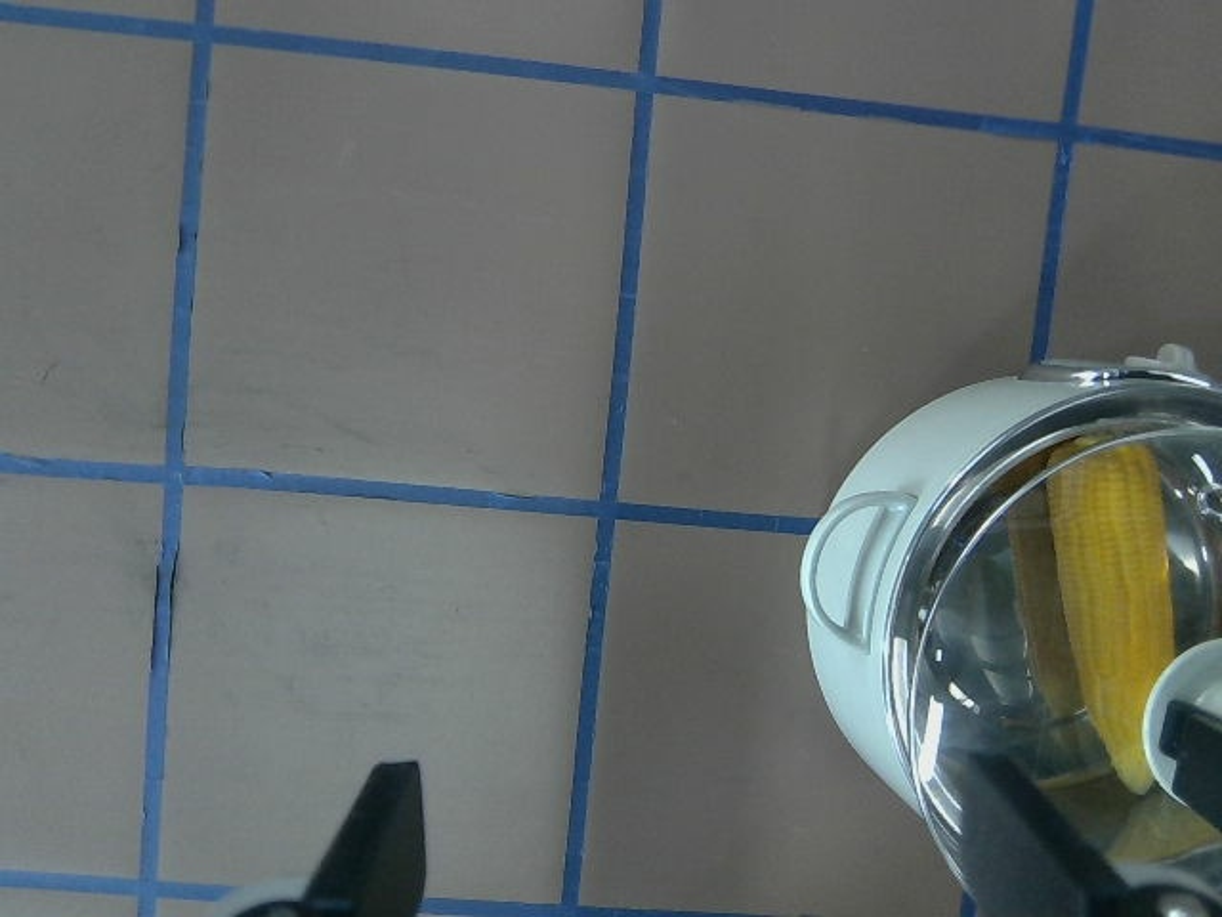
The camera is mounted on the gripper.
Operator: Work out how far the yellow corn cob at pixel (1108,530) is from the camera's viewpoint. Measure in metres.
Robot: 0.428
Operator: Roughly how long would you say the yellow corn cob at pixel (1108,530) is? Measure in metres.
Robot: 0.173
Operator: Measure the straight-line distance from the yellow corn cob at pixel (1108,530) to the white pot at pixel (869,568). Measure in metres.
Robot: 0.128
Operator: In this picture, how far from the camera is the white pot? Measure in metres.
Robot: 0.400
